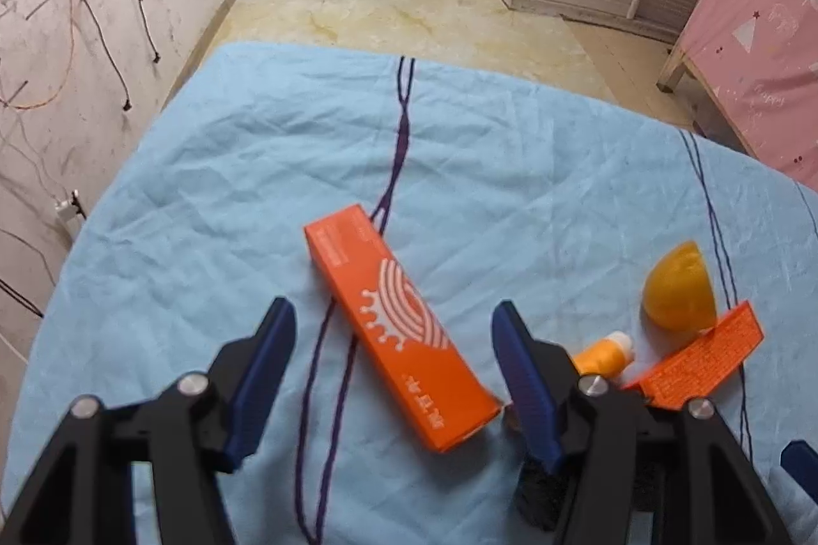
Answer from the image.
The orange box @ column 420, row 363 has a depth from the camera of 118 millimetres.
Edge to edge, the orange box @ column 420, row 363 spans 24 millimetres.
